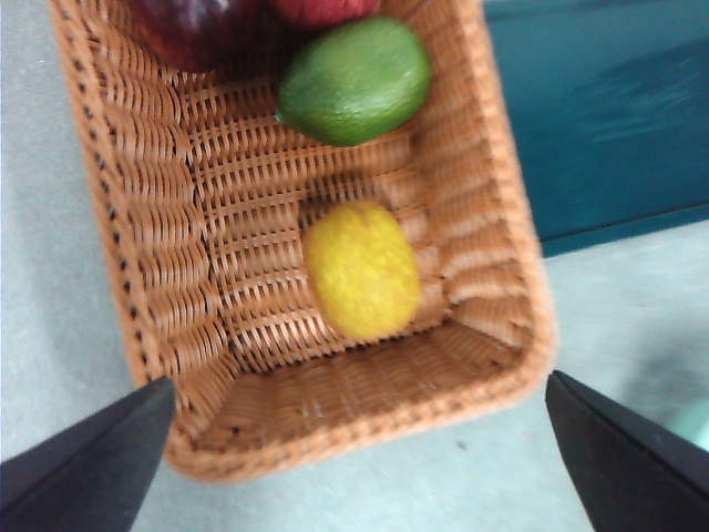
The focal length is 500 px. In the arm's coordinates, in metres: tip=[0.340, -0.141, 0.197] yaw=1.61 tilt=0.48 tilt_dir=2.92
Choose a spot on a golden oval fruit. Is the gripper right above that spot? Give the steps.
Golden oval fruit: pixel (361, 270)
Spot straight below the gripper: (327, 350)
Offset right in the picture ≈ 0.014 m
Offset up in the picture ≈ 0.040 m
Picture right, in the arm's axes = (cos(yaw), sin(yaw)) = (cos(1.61), sin(1.61)) = (-0.039, 0.999)
Picture up, in the arm's axes = (-sin(yaw), cos(yaw)) = (-0.999, -0.039)
Move = offset right · picture right + offset up · picture up = 0.014 · (-0.039, 0.999) + 0.040 · (-0.999, -0.039) = (-0.041, 0.012) m
New position = tip + move = (0.340, -0.141) + (-0.041, 0.012) = (0.299, -0.129) m
Distance to move = √((-0.041)² + 0.012²) = 0.043 m
Lined up (within 0.02 m)? 0.043 ≥ 0.02, so no
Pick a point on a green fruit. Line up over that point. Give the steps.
Green fruit: pixel (355, 81)
Spot straight below the gripper: (327, 350)
Offset right in the picture ≈ 0.010 m
Offset up in the picture ≈ 0.131 m
Picture right, in the arm's axes = (cos(yaw), sin(yaw)) = (cos(1.61), sin(1.61)) = (-0.039, 0.999)
Picture up, in the arm's axes = (-sin(yaw), cos(yaw)) = (-0.999, -0.039)
Move = offset right · picture right + offset up · picture up = 0.010 · (-0.039, 0.999) + 0.131 · (-0.999, -0.039) = (-0.131, 0.005) m
New position = tip + move = (0.340, -0.141) + (-0.131, 0.005) = (0.209, -0.136) m
Distance to move = √((-0.131)² + 0.005²) = 0.131 m
Lined up already (within 0.02 m)? 0.131 ≥ 0.02, so no
